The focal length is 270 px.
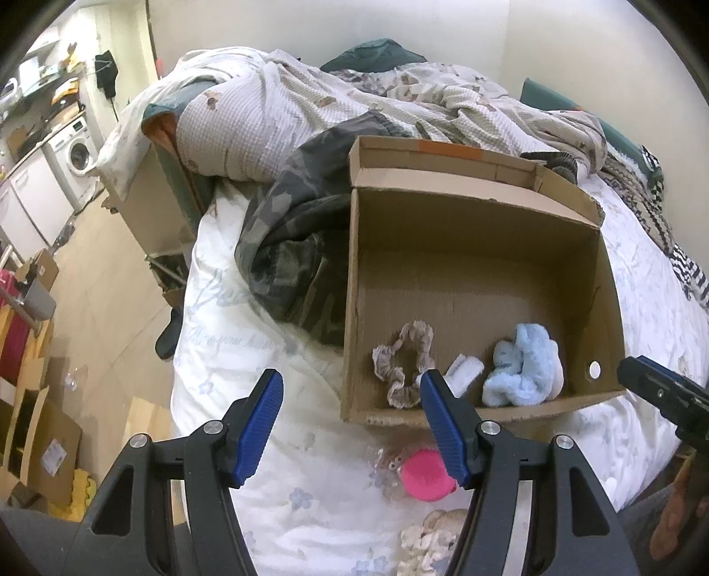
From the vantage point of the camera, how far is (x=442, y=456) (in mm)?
80

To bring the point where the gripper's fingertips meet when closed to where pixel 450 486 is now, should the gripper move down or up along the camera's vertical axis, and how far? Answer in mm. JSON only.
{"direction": "down", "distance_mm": 110}

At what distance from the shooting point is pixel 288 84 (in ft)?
1.554

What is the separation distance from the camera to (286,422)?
23.6 cm

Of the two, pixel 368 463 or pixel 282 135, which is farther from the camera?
pixel 282 135

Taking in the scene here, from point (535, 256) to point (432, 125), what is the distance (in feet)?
1.160

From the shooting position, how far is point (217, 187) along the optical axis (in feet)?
1.493

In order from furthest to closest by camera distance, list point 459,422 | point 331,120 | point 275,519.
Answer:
point 331,120 > point 275,519 > point 459,422

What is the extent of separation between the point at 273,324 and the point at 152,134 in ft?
1.272

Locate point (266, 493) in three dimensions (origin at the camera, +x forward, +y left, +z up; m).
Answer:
(0.196, 0.078, -0.176)

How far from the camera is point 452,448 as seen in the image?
0.240 feet

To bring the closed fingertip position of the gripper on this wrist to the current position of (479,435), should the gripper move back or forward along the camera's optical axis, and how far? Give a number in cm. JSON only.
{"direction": "back", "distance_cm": 6.1}

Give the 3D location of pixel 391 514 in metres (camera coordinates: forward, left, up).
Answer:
(0.188, -0.035, -0.191)

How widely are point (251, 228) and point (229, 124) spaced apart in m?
0.219

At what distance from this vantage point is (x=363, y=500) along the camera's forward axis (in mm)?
197

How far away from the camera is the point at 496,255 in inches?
11.76

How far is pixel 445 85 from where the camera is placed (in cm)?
48.9

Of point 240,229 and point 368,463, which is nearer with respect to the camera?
point 368,463

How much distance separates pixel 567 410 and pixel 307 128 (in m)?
0.528

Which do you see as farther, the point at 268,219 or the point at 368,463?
the point at 268,219

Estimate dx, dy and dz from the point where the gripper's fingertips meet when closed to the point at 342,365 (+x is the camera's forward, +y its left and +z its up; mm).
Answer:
(142, 9, -30)

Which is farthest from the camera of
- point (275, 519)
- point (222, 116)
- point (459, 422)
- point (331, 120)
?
point (331, 120)

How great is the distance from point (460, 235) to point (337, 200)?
0.152 meters

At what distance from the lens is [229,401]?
0.245m

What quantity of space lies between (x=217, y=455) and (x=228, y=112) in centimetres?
46.5

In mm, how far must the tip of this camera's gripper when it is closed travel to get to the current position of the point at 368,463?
142

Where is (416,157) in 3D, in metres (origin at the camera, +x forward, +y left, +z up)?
(0.348, -0.094, 0.207)
